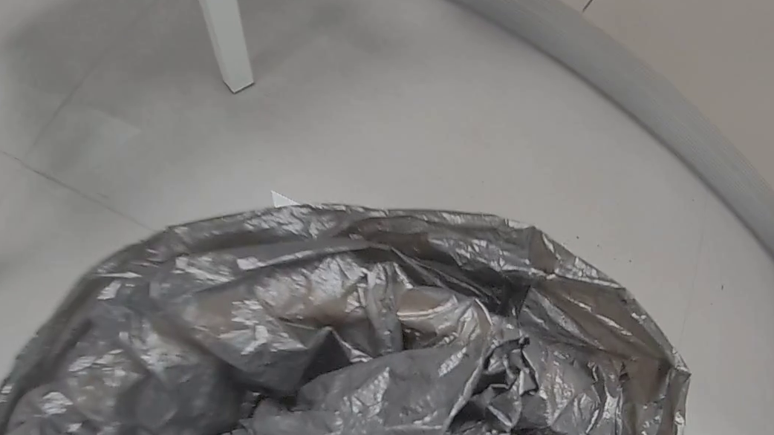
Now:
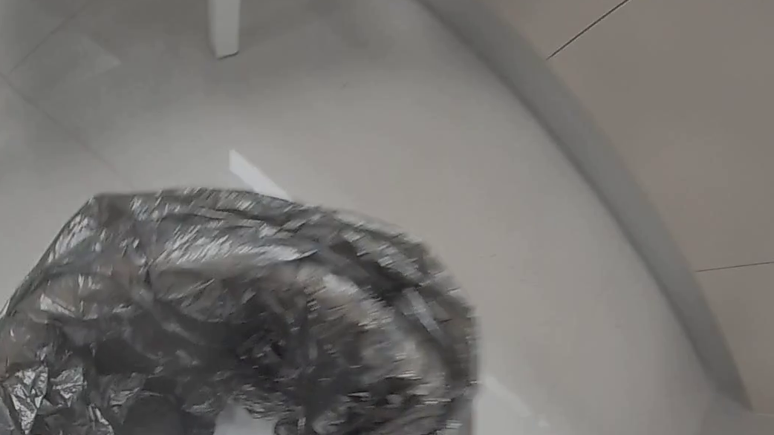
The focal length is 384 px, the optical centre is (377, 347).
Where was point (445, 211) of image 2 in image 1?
[515, 201]
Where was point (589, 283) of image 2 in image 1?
[682, 247]
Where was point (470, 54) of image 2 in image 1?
[495, 30]
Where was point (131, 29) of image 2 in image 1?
[139, 86]
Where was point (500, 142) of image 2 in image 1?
[552, 114]
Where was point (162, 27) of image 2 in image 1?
[170, 77]
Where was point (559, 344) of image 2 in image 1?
[666, 321]
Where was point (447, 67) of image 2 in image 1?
[475, 49]
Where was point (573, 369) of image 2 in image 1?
[686, 346]
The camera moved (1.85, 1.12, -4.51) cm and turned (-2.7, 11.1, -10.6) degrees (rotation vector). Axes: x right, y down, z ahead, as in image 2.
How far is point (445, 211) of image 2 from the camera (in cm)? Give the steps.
Match in image 1: (515, 201)
Lens distortion: too large to triangulate
Depth ≈ 44.9 cm
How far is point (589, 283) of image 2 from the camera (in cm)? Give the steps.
Match in image 1: (682, 247)
Lens distortion: too large to triangulate
Depth ≈ 54.2 cm
